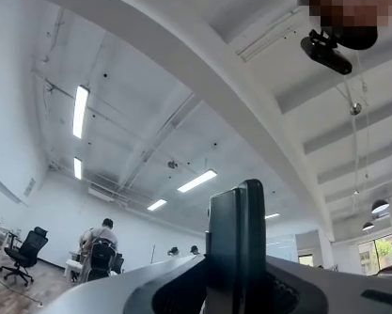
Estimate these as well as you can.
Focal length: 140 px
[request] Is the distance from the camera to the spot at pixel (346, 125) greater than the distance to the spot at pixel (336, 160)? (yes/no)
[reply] no
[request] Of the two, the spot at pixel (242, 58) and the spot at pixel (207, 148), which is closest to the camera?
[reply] spot at pixel (242, 58)
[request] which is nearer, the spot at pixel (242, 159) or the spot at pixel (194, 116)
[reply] spot at pixel (194, 116)
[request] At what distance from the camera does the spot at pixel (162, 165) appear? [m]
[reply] 4.10
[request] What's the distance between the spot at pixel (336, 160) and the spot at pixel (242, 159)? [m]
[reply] 2.71
